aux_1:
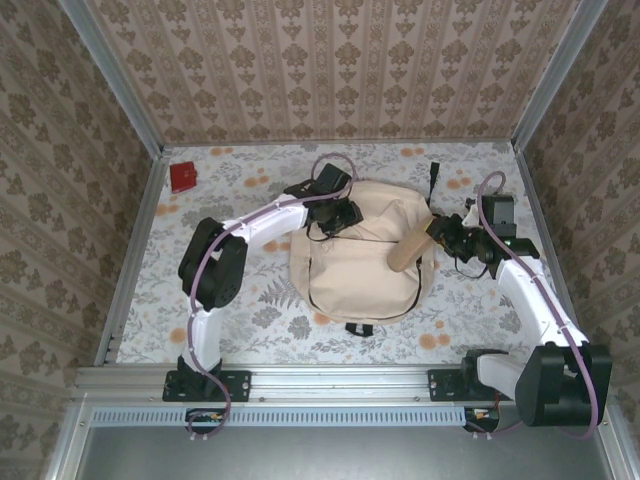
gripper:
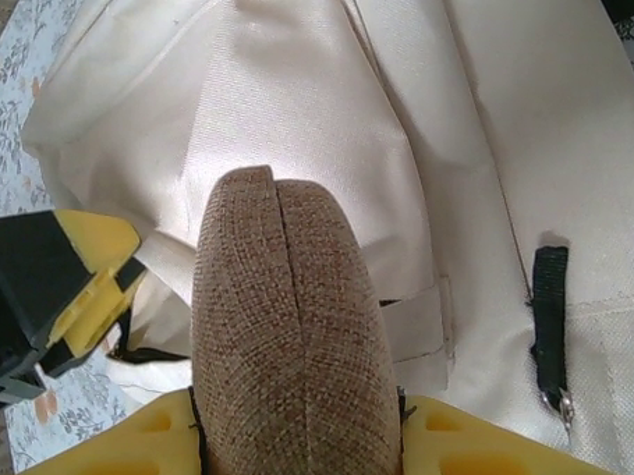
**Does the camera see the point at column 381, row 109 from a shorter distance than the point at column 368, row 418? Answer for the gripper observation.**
no

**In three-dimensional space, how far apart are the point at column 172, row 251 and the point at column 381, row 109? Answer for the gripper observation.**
128 millimetres

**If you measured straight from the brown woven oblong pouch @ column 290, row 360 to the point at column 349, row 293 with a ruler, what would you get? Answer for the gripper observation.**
14 millimetres

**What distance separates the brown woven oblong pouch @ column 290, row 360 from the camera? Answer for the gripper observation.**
74 millimetres

